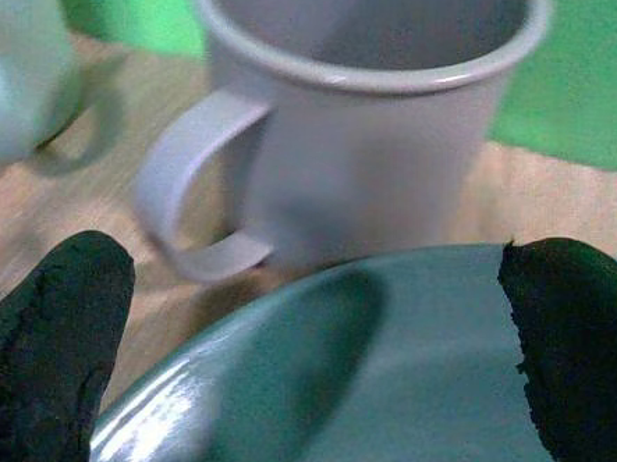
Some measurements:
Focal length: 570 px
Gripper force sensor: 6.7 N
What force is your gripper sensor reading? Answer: My gripper force sensor reads 6.7 N.
Given 20 cm, is the point @ (368, 93) nearer the camera than that? Write 1 for yes and 0 for no. Answer: 1
Now find how far the spot at pixel (14, 31) is from the point @ (368, 93). Answer: about 11.5 cm
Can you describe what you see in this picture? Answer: A grey mug with its handle to the left stands on a wooden-looking surface behind a dark teal plate, with two black gripper fingers at the sides and some bright green in the background.
How far back from the lens is the spot at pixel (52, 123)? Answer: about 19.3 cm
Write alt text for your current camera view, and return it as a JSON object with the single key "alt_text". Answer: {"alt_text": "Close-up wrist-camera view of a grey mug and a teal plate on a wooden-looking surface, with black gripper fingers on either side."}
